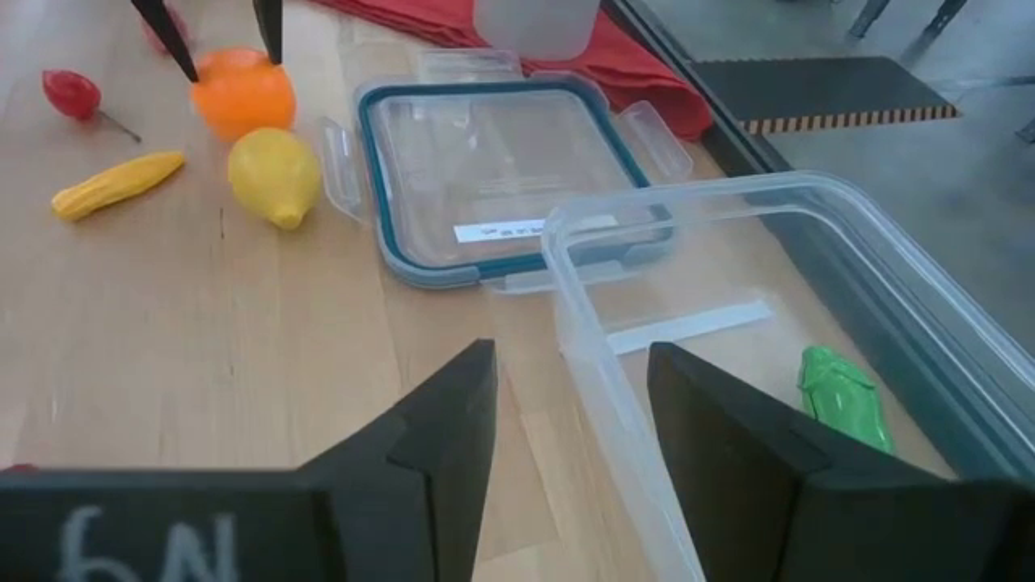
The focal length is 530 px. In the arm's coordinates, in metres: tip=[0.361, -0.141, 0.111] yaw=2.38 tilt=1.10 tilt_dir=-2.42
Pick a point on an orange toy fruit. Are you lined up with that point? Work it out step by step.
Orange toy fruit: at (243, 94)
Going straight down, the gripper lands at: (493, 548)
Offset right in the picture: about -0.150 m
Offset up in the picture: about 0.209 m
Picture right, in the arm's axes = (cos(yaw), sin(yaw)) = (cos(2.38), sin(2.38)) = (-0.724, 0.690)
Picture up, in the arm's axes = (-sin(yaw), cos(yaw)) = (-0.690, -0.724)
Move = offset right * picture right + offset up * picture up = -0.150 * (-0.724, 0.690) + 0.209 * (-0.690, -0.724) = (-0.036, -0.255) m
Target = tip + move = (0.361, -0.141) + (-0.036, -0.255) = (0.325, -0.396) m
Distance to move = sqrt((-0.036)^2 + (-0.255)^2) = 0.258 m
Lined up (within 0.02 m)? 0.258 >= 0.02, so no
